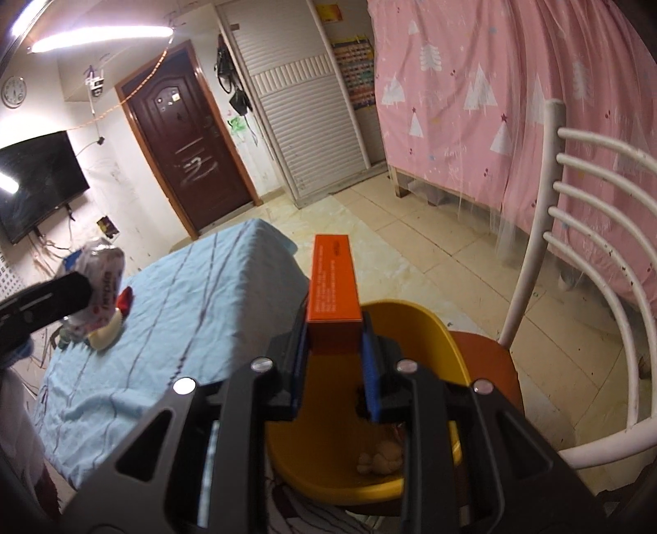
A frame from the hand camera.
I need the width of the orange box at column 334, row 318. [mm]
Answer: 23
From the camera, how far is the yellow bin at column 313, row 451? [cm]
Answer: 27.0
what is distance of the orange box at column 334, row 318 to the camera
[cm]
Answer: 10.4
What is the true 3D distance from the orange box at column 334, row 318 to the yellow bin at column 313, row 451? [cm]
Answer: 29.1
